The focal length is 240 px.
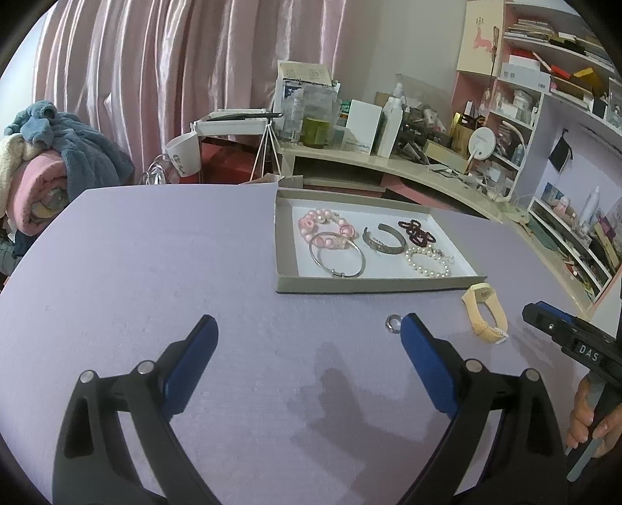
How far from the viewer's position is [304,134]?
0.711m

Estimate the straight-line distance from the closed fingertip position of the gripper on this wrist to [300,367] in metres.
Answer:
0.083

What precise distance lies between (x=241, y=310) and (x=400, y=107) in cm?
105.0

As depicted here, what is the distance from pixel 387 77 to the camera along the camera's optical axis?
0.877 meters

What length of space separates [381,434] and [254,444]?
9.9 centimetres

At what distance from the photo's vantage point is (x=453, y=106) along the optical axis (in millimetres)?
966

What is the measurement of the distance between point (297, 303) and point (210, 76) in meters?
1.027

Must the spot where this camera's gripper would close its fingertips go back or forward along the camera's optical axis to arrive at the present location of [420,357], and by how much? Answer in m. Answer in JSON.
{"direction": "back", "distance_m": 0.043}

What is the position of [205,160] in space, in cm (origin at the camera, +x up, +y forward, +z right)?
(28.3, 63.5, -31.5)

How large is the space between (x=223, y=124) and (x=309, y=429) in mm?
681

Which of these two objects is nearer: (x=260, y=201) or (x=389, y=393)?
(x=389, y=393)

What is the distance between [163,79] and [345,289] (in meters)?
1.034

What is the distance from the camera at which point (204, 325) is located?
9.5 centimetres

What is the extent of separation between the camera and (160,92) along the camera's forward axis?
0.668m

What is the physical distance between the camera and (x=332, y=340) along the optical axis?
0.211 metres

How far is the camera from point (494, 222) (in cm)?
53.8

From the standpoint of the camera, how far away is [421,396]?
0.171 meters

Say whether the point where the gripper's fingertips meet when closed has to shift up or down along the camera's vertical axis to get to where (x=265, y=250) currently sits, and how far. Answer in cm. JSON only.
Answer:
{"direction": "up", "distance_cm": 3.9}

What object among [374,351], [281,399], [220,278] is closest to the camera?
[281,399]

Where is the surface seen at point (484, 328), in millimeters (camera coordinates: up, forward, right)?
(-89, 218, 208)

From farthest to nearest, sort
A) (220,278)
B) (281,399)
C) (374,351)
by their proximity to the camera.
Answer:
(220,278)
(374,351)
(281,399)

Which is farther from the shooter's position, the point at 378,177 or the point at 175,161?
the point at 378,177

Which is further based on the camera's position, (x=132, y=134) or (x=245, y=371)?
(x=132, y=134)

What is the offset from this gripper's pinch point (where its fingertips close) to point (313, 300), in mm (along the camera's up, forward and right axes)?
(-14, 114, 3)

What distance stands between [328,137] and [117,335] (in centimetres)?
80.4

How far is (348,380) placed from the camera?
18.1 centimetres

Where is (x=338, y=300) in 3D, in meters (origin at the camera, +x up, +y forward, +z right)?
(-0.049, 0.250, 0.030)
